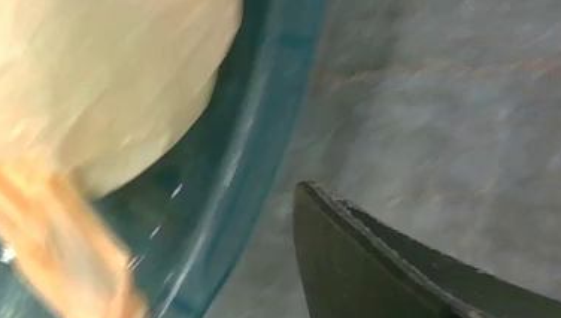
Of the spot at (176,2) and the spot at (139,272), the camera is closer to the spot at (176,2).
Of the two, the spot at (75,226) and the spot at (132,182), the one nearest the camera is the spot at (75,226).
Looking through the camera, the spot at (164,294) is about 0.31 meters away.
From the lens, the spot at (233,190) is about 0.31 meters away.
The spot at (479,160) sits 0.30 meters from the camera.
